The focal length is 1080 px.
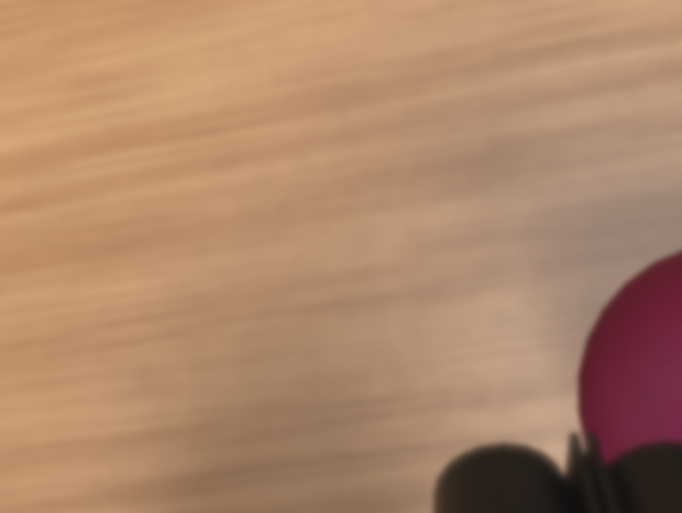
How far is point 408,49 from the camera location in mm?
173

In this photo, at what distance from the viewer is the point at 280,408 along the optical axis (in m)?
0.18

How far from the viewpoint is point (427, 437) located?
0.573ft

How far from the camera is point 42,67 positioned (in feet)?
0.61

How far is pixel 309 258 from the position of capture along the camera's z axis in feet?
0.58

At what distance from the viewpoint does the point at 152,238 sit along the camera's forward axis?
18.2cm

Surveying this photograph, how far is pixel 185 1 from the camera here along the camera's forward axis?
17.9cm

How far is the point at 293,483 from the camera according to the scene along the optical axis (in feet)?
0.59
